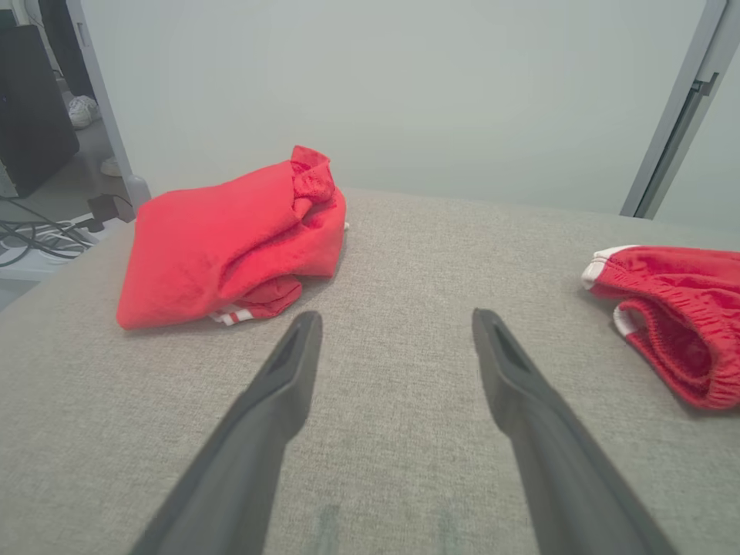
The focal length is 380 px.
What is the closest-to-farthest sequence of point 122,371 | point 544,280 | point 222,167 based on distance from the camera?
point 122,371, point 544,280, point 222,167

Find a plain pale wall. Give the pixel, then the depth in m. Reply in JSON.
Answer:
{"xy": [388, 85], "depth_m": 0.607}

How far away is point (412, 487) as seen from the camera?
0.17 metres

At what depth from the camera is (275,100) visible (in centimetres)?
65.2

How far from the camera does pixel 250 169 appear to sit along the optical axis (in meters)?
0.74

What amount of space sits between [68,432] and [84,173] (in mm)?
1641

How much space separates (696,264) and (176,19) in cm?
74.7

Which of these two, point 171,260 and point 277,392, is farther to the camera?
point 171,260

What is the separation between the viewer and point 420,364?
0.21m

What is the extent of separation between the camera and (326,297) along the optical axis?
0.26 meters

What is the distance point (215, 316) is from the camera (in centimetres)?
24.1

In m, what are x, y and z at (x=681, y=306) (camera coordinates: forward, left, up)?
(0.191, -0.168, -0.016)

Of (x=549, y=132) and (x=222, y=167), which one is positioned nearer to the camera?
(x=549, y=132)

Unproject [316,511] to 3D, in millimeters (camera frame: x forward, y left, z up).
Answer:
(160, 22, -96)

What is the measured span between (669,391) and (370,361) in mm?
166

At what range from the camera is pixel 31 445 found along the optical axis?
0.618 feet

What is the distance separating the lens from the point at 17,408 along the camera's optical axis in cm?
20.5

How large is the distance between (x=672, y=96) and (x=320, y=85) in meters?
0.56
